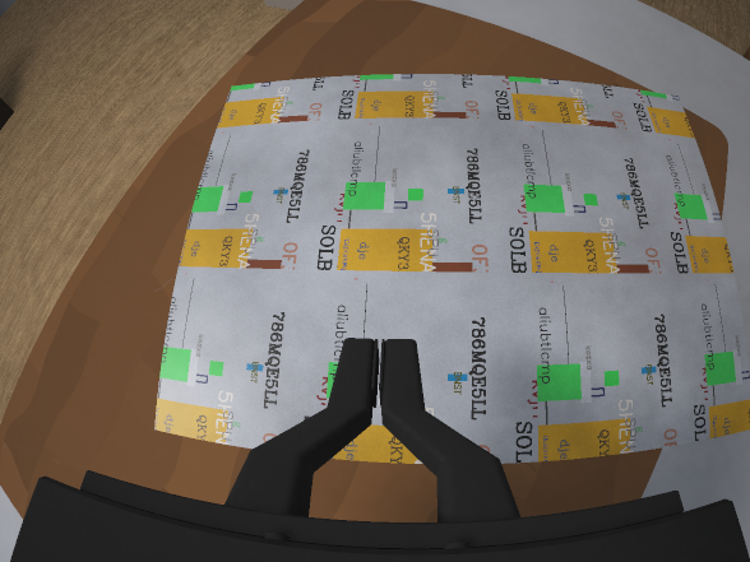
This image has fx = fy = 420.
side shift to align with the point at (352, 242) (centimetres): left 2
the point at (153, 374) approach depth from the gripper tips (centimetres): 3
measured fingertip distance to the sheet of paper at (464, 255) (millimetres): 88
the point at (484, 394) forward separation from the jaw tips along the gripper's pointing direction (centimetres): 2
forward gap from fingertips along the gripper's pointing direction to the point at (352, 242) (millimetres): 84
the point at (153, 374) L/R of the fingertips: left
